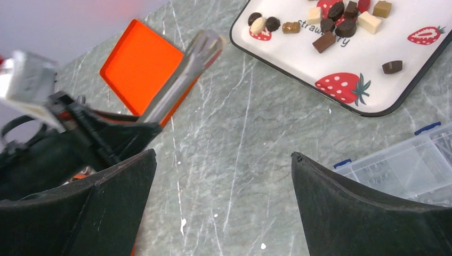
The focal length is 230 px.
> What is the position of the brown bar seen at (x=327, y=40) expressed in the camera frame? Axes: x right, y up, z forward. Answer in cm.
[17.1, 15.3, 40.7]
